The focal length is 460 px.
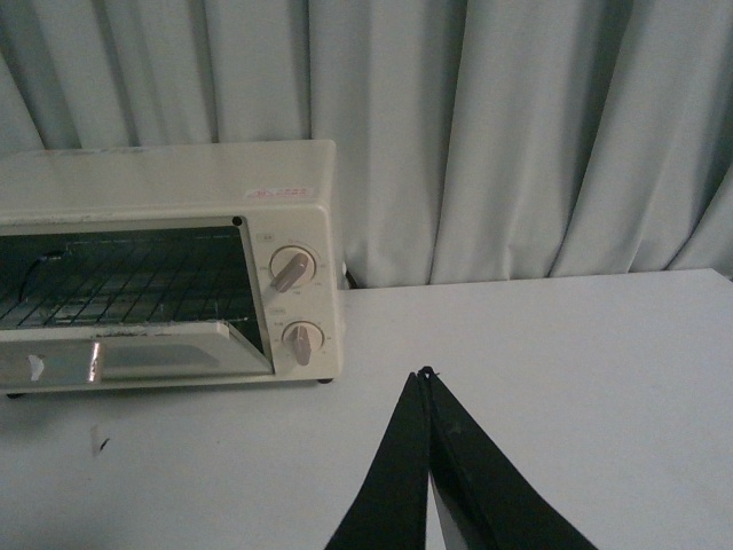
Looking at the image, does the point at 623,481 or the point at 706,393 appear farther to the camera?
the point at 706,393

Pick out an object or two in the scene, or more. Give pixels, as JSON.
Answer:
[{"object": "oven", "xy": [173, 185]}]

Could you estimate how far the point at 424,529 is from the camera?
0.060m

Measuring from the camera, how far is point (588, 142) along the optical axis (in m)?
0.528

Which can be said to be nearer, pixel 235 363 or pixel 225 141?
pixel 235 363

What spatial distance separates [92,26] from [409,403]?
525 mm

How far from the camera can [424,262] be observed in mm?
605

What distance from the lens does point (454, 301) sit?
1.956ft

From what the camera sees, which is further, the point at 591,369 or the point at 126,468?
the point at 591,369

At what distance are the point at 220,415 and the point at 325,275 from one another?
17.4 cm

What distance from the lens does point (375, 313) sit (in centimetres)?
57.7

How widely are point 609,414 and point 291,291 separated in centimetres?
31.7

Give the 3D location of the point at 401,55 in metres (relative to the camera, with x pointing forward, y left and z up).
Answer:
(0.458, -0.035, 0.227)

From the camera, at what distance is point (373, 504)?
63 mm

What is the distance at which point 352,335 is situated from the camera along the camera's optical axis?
1.758ft

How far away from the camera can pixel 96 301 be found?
0.474 metres

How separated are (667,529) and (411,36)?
475mm

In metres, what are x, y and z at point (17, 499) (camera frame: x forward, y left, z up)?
(0.355, 0.274, -0.171)
